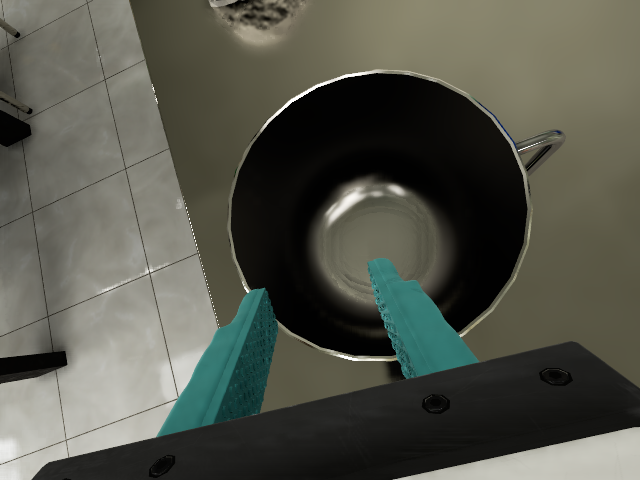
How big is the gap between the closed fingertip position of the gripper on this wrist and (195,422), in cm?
9.9

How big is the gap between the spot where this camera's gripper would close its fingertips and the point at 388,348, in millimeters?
106

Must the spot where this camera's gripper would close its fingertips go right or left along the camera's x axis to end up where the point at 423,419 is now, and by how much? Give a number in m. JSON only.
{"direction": "right", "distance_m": 0.016}

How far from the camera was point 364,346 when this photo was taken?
0.279 m

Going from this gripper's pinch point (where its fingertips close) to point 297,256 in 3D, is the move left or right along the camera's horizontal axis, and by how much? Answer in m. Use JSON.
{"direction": "left", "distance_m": 0.025}

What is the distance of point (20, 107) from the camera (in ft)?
5.697

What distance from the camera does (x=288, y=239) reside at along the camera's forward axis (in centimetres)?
37.8

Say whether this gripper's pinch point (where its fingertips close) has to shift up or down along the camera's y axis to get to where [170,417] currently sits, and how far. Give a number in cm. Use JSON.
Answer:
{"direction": "down", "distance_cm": 1.9}

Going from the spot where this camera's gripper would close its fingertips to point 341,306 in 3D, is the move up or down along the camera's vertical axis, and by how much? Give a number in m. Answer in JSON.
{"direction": "down", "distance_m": 0.042}

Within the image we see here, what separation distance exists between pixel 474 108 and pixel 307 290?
0.736 ft

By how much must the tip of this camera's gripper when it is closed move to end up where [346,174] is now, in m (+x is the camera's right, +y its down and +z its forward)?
(0.028, -0.101, 0.215)

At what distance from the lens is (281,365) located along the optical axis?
398mm

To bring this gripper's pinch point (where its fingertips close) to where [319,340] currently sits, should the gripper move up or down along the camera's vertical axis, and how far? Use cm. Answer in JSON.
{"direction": "down", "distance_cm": 4.2}

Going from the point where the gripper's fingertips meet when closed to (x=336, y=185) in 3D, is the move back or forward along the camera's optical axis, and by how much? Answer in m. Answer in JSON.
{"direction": "forward", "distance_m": 0.221}

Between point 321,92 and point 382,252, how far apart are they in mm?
188

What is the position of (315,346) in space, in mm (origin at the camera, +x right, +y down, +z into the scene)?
(-3, 68, 231)

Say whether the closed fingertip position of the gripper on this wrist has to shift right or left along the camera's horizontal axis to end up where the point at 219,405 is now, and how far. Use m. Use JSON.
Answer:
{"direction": "left", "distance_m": 0.028}

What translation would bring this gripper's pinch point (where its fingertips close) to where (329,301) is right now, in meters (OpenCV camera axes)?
(0.009, 0.037, 0.198)

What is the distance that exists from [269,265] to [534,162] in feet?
0.771

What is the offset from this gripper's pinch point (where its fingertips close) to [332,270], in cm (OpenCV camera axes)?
(1.3, 0.6, 22.0)
